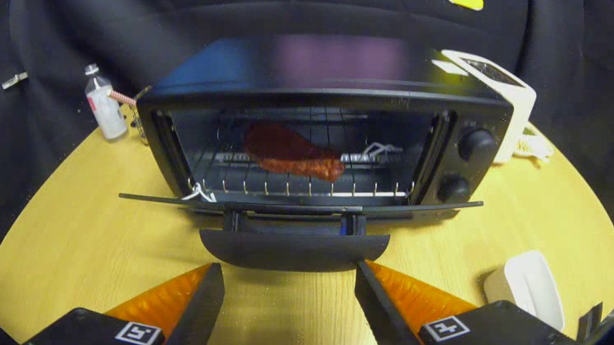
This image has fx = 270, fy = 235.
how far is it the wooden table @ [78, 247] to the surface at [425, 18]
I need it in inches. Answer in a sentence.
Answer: In the real scene, the wooden table @ [78, 247] and the surface at [425, 18] are separated by 38.5in, point to point.
